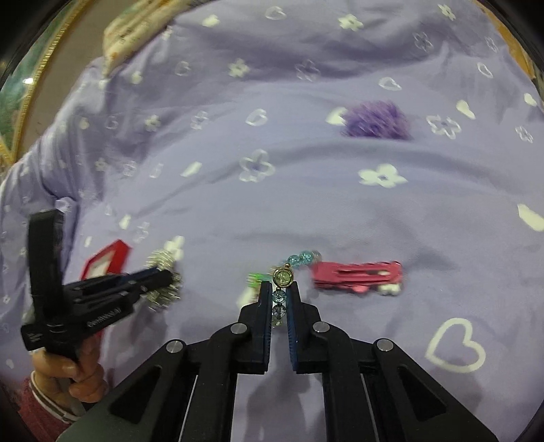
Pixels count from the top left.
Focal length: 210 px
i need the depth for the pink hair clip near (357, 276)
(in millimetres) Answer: about 122 mm
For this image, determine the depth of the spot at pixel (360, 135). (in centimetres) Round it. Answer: about 19 cm
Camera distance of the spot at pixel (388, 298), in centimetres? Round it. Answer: about 11 cm
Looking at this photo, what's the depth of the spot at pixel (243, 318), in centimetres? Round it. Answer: about 9 cm
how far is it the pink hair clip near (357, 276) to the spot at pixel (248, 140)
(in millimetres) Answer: about 257 mm
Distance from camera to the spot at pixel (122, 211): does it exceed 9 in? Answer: yes
